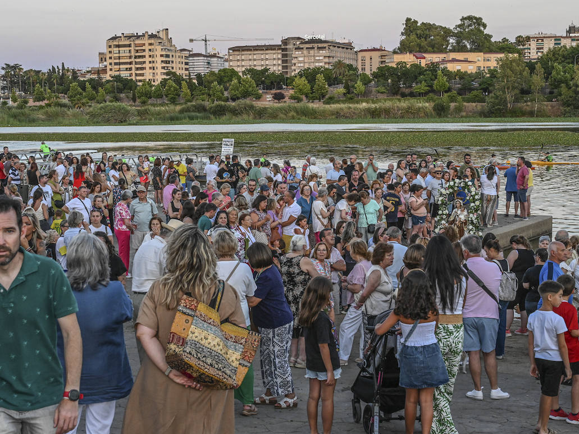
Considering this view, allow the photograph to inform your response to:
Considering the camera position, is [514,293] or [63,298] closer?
[63,298]

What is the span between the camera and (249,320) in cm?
676

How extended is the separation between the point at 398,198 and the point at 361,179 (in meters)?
3.41

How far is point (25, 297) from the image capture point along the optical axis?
3449 mm

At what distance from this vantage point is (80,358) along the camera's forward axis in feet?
12.1

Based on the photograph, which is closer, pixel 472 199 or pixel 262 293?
pixel 262 293

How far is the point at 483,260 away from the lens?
22.1 ft

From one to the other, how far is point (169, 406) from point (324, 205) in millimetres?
9196

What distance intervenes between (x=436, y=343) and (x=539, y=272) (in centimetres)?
382

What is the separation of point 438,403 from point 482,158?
3610 centimetres

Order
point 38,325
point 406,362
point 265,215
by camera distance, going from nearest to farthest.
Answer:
point 38,325 → point 406,362 → point 265,215

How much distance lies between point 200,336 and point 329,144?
49.9 m

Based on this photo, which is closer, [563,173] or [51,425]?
[51,425]

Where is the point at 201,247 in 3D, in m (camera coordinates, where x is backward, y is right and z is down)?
(-4.08, -0.51, 0.18)

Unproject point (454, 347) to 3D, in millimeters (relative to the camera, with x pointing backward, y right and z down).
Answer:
(-5868, 1383, 1100)

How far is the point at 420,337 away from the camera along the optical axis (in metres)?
5.39

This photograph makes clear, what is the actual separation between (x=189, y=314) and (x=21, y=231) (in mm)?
995

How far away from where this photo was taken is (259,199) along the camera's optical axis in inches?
462

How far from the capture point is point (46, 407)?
352 centimetres

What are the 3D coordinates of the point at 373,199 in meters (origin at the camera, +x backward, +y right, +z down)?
(-13.46, 1.61, -0.33)

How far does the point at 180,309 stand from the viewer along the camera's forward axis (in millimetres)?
3929

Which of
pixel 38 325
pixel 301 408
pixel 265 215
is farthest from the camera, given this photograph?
pixel 265 215

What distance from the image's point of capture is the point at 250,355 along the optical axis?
4.15m
